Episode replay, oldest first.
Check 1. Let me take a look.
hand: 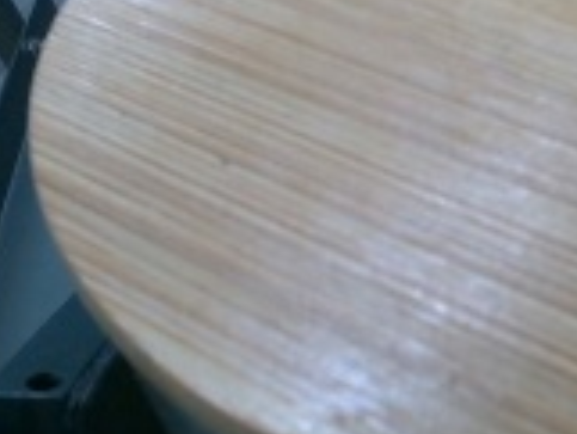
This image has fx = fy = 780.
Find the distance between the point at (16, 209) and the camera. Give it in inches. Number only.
11.7

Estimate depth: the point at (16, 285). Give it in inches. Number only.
10.7

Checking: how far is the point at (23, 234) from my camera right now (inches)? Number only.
11.3

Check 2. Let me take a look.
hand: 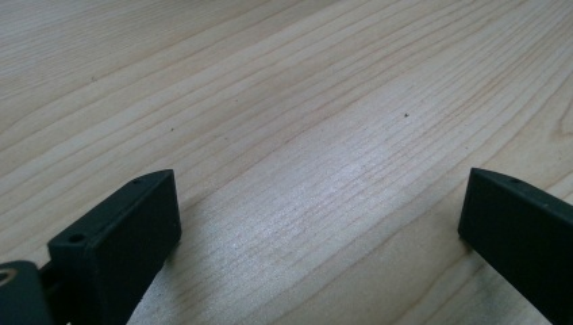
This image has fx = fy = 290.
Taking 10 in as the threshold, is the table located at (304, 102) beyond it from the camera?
No.

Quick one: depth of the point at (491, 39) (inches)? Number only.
5.7

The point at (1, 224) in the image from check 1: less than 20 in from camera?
Yes.

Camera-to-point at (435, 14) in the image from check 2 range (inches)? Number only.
6.1

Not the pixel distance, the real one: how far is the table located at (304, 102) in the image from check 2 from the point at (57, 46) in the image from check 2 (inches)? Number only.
5.1

